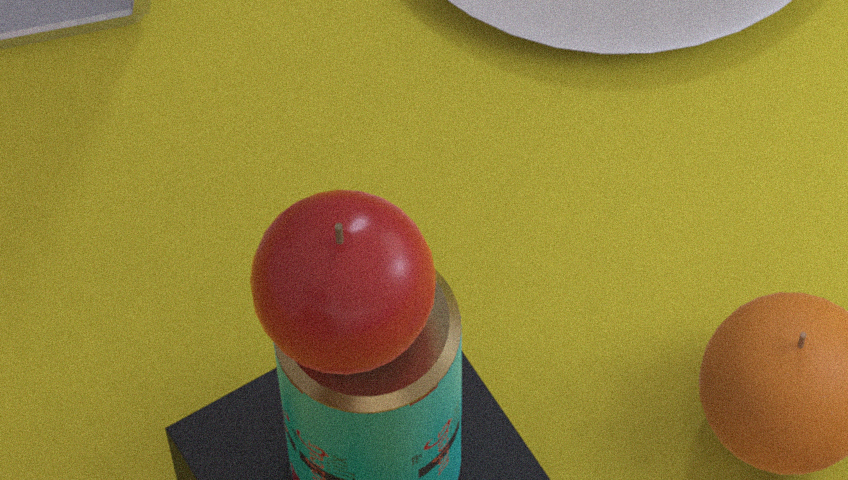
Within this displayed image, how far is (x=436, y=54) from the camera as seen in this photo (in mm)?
1222

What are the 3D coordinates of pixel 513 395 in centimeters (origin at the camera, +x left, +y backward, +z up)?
(-3.8, -114.0, -6.7)

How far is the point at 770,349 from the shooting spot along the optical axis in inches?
42.24

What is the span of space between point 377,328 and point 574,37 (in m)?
0.36

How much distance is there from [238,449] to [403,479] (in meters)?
0.09

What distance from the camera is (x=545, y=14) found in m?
1.22

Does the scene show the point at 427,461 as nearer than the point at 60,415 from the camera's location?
Yes

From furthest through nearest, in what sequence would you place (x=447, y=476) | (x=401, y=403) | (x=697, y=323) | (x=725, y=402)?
(x=697, y=323) > (x=725, y=402) > (x=447, y=476) > (x=401, y=403)

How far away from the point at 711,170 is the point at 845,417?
6.42 inches

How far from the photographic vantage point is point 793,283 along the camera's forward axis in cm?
116.4

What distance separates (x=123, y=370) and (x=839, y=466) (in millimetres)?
308

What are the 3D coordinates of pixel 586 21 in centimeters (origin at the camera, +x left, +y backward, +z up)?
(-7.4, -121.5, 10.0)

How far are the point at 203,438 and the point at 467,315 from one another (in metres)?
0.16

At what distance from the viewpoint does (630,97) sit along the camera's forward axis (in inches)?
47.64

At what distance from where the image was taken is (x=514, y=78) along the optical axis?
1.22m

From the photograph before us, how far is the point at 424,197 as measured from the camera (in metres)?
1.19

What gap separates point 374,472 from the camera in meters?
0.96

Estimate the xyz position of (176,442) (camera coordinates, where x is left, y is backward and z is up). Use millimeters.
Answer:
(97, -1039, -79)

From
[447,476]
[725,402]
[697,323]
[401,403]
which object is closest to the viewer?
[401,403]

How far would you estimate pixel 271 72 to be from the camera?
121.9 cm

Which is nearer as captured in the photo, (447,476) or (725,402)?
(447,476)

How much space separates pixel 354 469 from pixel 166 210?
0.26 metres
